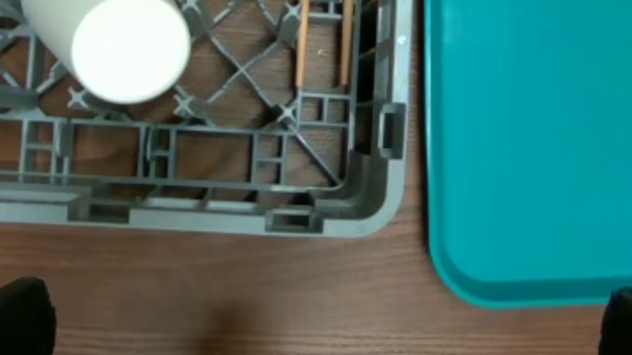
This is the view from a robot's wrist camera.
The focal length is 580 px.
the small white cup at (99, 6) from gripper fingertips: 20.6 centimeters
